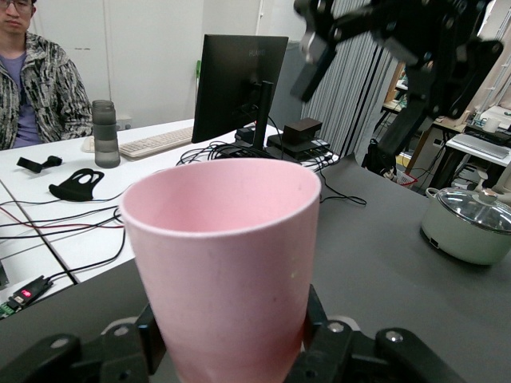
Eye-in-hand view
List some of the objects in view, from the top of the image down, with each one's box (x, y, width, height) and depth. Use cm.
black computer monitor: [192, 35, 96, 114]; 99.4 cm
black plastic part: [291, 48, 45, 54]; 26.7 cm
black plastic part: [252, 81, 22, 69]; 105.2 cm
gray water bottle: [92, 100, 28, 68]; 102.0 cm
black box: [283, 117, 39, 27]; 133.7 cm
white keyboard: [119, 126, 74, 32]; 118.5 cm
black plastic part: [235, 127, 20, 17]; 132.8 cm
silver laptop: [452, 134, 57, 25]; 207.6 cm
black box: [267, 135, 63, 26]; 134.6 cm
black plastic part: [17, 156, 45, 17]; 97.5 cm
black plastic part: [49, 168, 55, 34]; 91.2 cm
black plastic part: [0, 261, 10, 26]; 58.7 cm
black plastic part: [10, 276, 43, 32]; 57.7 cm

